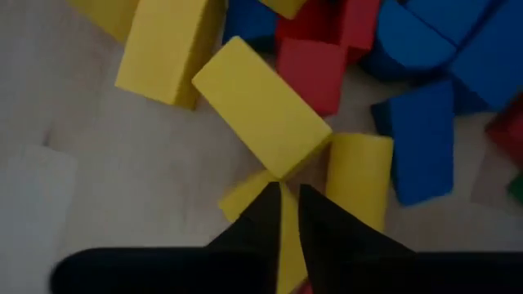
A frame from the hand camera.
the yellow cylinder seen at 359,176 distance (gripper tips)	3.6 centimeters
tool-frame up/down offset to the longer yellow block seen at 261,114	Up 3.0 centimeters
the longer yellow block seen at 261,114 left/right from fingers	Left 1.1 centimeters
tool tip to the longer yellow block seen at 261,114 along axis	1.2 centimeters
